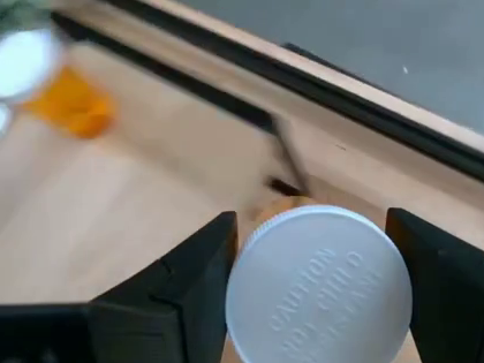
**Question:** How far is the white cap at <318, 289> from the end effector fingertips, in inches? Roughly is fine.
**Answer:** approx. 1 in

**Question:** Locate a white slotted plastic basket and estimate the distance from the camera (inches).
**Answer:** not found

